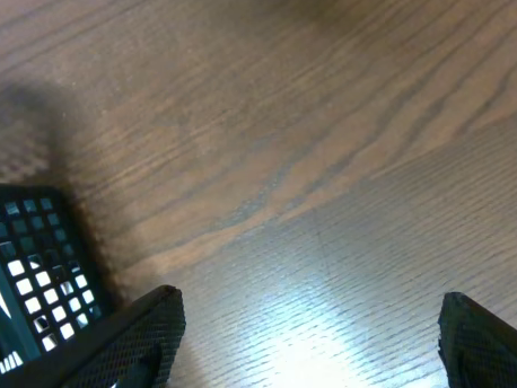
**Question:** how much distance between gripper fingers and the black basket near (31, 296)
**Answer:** about 204 mm

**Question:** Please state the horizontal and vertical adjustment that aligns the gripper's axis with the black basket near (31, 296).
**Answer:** left: 164 mm and down: 77 mm

